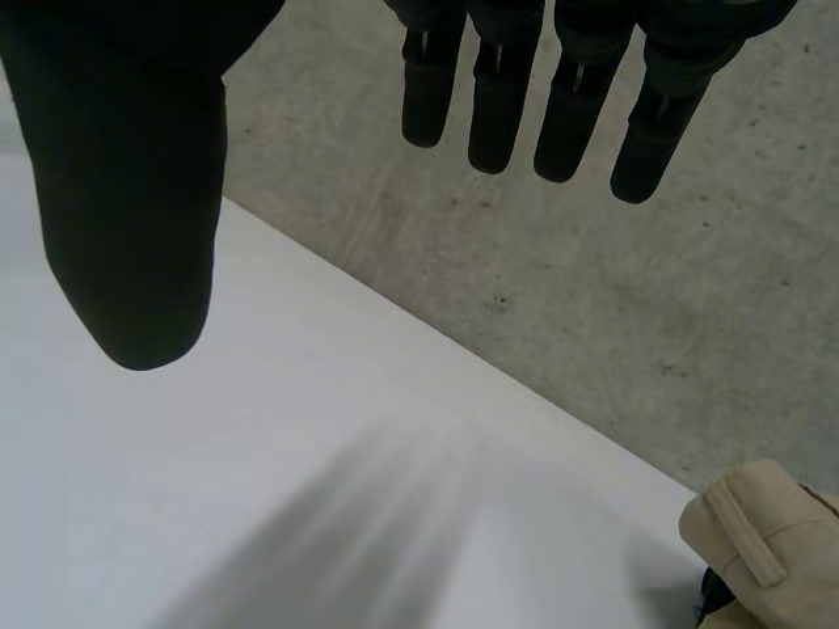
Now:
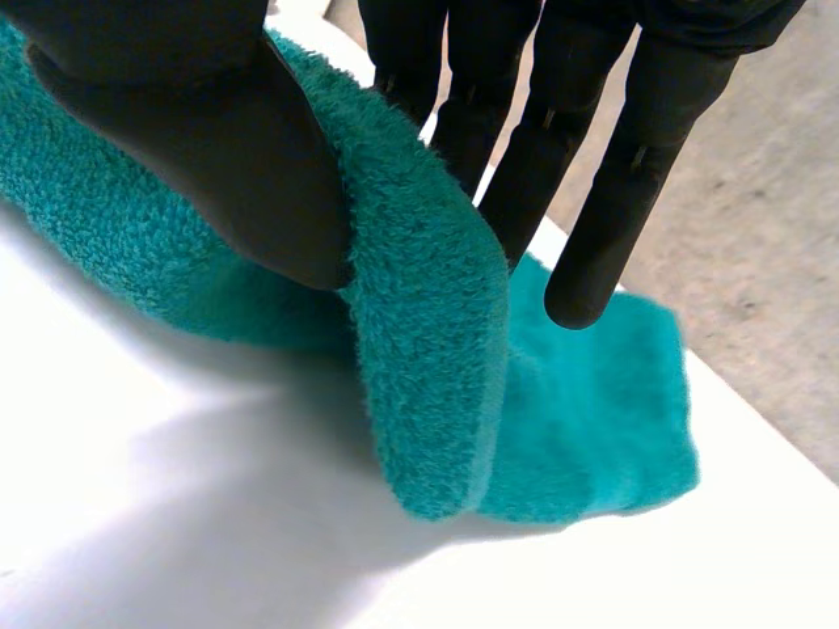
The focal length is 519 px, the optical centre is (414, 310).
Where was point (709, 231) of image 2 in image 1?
[457, 243]
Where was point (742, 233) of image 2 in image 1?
[482, 240]
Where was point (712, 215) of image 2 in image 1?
[455, 229]
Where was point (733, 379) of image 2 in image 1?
[507, 366]
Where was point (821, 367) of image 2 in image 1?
[566, 339]
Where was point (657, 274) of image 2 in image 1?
[426, 289]
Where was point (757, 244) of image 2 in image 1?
[494, 247]
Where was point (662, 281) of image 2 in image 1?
[432, 293]
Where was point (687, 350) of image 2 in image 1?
[467, 350]
